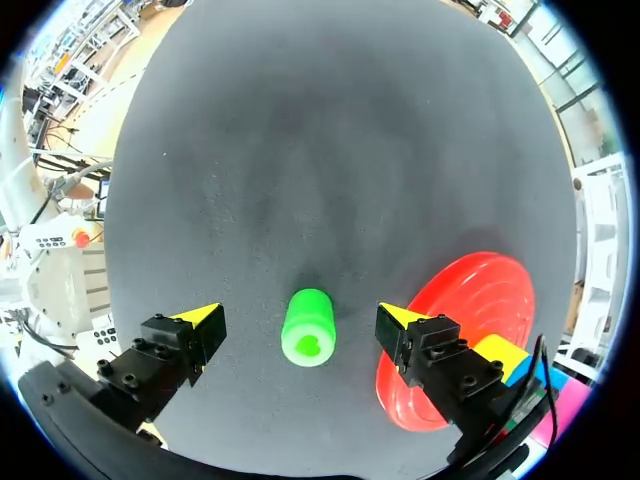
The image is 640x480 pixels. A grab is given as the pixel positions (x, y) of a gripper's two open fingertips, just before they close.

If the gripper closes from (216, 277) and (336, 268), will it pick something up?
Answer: No

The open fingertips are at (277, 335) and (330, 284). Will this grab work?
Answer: Yes

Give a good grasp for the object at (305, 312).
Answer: [[269, 309], [352, 321]]

